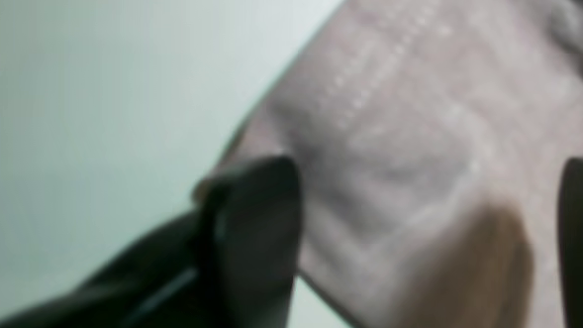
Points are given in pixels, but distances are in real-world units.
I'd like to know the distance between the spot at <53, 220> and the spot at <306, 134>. It comes to 5.2 cm.
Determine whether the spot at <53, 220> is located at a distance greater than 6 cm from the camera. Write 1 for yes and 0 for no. 1
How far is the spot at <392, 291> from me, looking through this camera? The spot at <392, 291> sits about 12.7 cm away.
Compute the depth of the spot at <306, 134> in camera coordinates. The camera is 12.7 cm from the spot at <306, 134>.
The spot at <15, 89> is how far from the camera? It's 12.3 cm away.
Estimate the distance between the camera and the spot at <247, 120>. The depth is 12.7 cm.
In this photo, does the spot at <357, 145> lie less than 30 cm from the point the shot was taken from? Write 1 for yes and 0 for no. 1
